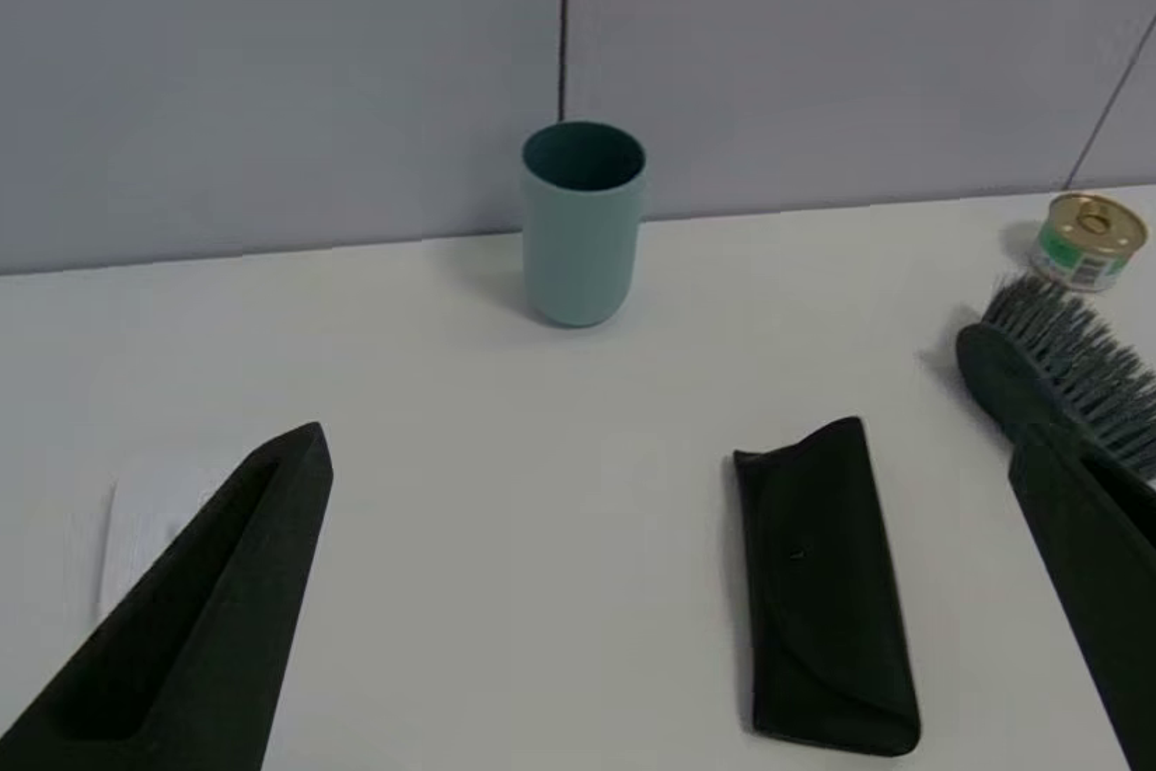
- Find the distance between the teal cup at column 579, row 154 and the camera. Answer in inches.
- 21.2 inches
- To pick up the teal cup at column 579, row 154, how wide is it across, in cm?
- 6.5 centimeters
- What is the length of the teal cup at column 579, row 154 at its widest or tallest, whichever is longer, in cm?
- 11.8 centimeters
